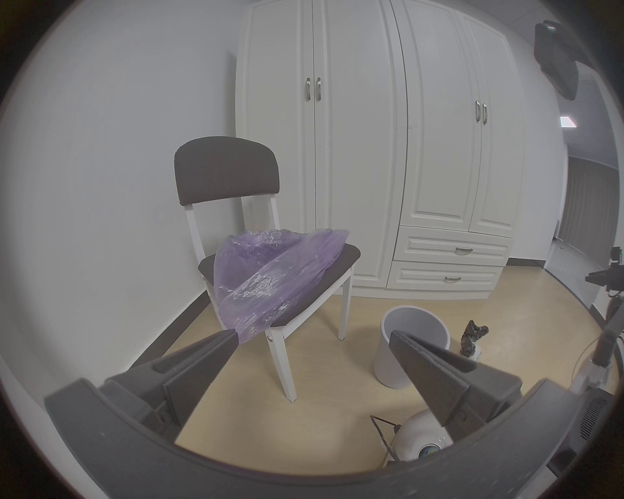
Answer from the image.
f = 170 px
### Is point 296,230 farther from the camera than point 352,182, or is it the other way around?
A: point 352,182 B: point 296,230
B

### Depth to point 320,288, please.
A: 0.083 m B: 0.168 m C: 0.340 m D: 0.688 m
C

### is point 286,281 nearer to camera compared to point 322,392
A: Yes B: No
A

